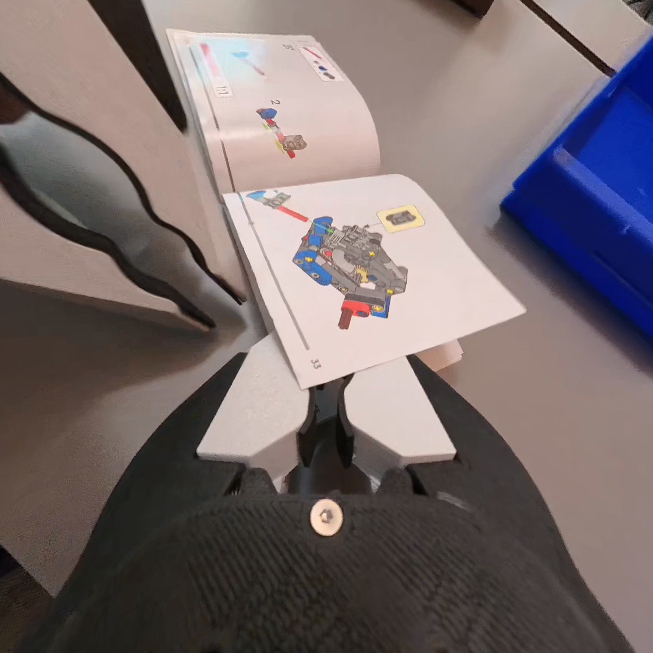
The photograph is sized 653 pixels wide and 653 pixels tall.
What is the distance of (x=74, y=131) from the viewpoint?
0.071 meters

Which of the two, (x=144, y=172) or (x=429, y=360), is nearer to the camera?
(x=144, y=172)

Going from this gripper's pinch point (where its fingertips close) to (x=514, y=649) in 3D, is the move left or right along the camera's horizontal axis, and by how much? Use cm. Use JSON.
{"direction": "right", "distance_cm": 2.5}

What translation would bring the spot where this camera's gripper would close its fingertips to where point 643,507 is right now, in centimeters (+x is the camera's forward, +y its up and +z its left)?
(1.2, -12.3, -19.0)

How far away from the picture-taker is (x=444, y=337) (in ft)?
0.339

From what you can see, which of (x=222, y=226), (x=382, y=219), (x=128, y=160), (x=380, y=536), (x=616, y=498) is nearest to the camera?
(x=380, y=536)

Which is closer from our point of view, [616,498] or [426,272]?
[426,272]

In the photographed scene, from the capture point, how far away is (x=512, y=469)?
0.201 feet

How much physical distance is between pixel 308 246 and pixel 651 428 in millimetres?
254

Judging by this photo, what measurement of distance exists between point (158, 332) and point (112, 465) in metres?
0.059

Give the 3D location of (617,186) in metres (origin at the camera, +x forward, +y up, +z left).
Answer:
(0.241, 0.123, -0.256)

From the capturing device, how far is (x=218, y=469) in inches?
2.39

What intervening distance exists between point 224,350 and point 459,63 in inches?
12.54

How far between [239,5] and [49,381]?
0.924ft

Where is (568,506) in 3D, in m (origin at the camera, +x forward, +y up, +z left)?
(0.155, -0.101, -0.137)

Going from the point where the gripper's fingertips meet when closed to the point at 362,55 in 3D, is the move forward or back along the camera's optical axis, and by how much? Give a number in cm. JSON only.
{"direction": "forward", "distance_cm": 6.7}

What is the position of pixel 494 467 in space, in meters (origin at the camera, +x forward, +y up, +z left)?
(0.062, -0.032, -0.038)

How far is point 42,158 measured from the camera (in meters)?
0.144

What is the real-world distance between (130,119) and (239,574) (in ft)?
0.350

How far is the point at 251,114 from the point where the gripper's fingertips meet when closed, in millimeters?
114

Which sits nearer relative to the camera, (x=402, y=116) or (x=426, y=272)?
(x=426, y=272)

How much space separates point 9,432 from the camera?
111 millimetres

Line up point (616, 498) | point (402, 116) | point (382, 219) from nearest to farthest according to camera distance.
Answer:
1. point (382, 219)
2. point (616, 498)
3. point (402, 116)

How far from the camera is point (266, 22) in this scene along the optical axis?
0.675 ft

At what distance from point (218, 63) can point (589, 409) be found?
0.320 metres

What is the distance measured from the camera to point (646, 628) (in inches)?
5.72

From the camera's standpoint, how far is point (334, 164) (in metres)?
0.169
